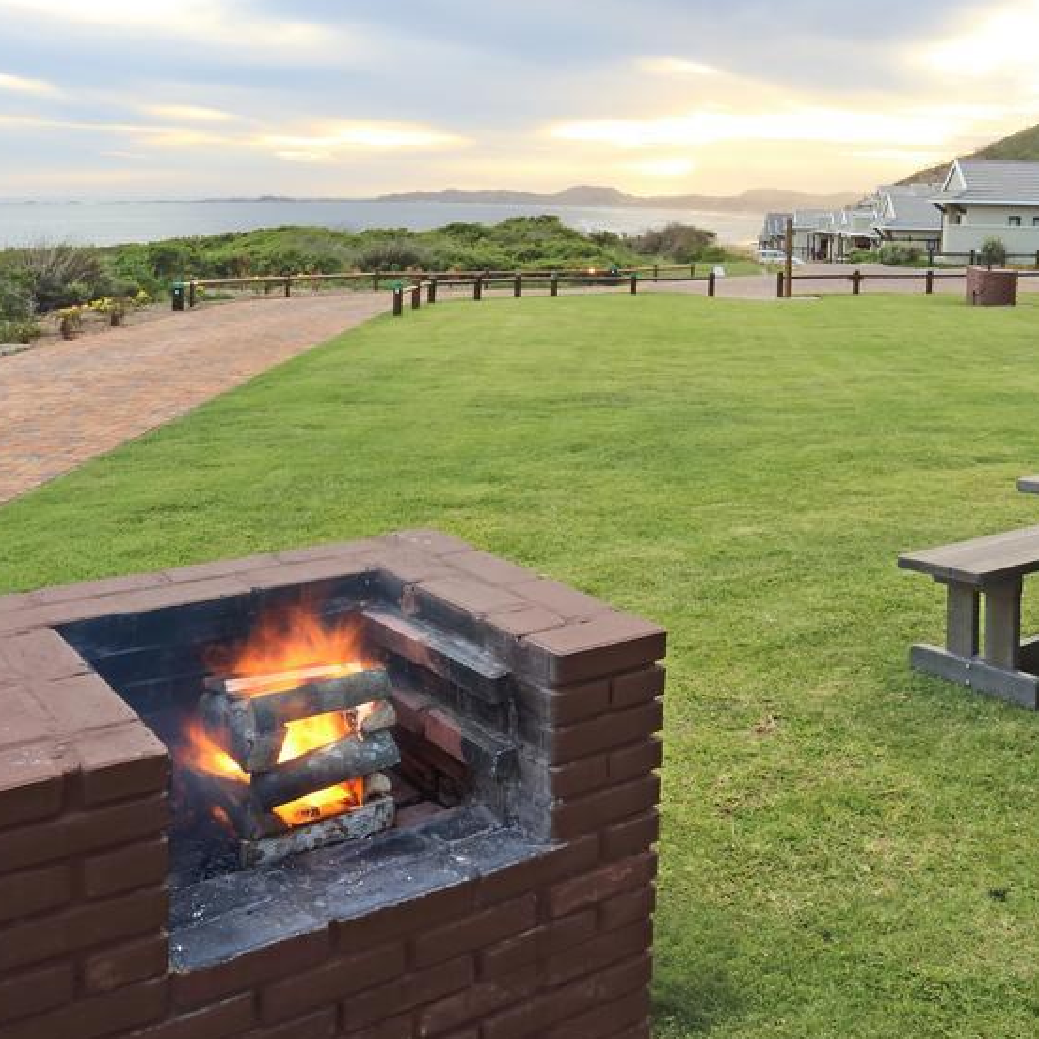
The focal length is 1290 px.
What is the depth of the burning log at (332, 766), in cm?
292.2
